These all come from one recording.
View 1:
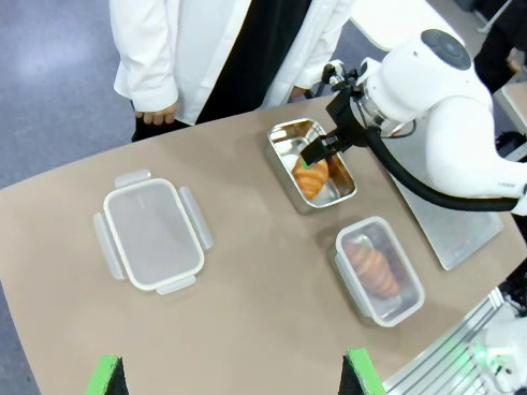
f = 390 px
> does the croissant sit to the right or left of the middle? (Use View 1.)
right
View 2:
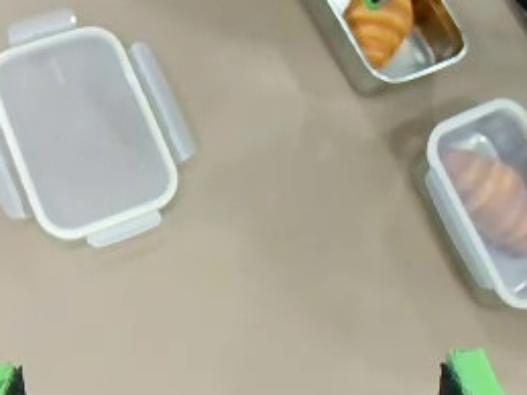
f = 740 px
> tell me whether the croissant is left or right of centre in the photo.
right
